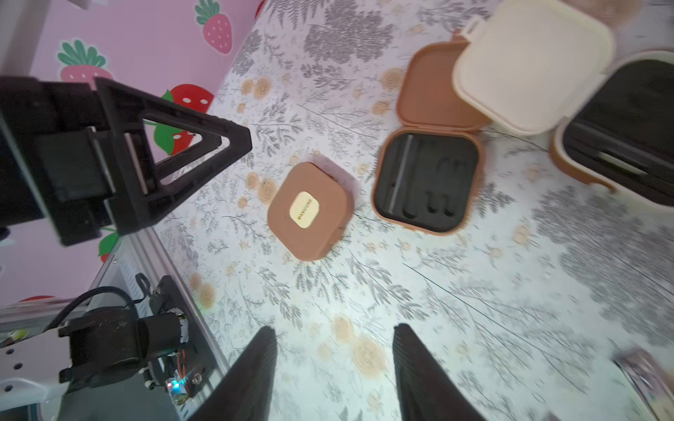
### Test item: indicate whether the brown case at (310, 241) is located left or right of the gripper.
Easy: left.

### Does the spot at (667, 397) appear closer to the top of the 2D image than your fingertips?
No.

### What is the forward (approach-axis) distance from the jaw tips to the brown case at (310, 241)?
Approximately 19.3 cm.

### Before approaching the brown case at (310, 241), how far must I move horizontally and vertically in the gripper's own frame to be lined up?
Move 3.2 cm left and 8.6 cm down.

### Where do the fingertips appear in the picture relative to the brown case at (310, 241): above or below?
In the picture, the fingertips are below the brown case at (310, 241).

